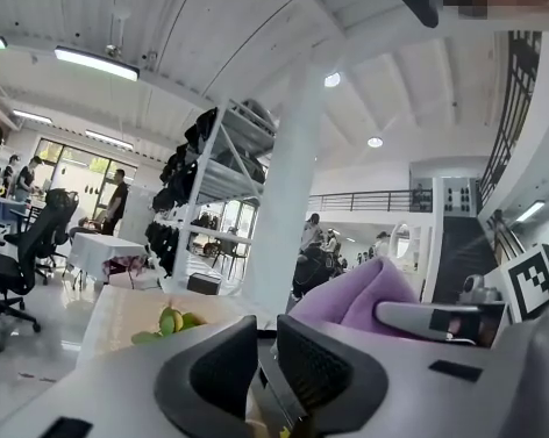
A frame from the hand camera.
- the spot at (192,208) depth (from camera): 91.6cm.
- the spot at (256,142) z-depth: 145.8cm.
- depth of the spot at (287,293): 110.5cm.
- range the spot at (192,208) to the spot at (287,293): 80.0cm.
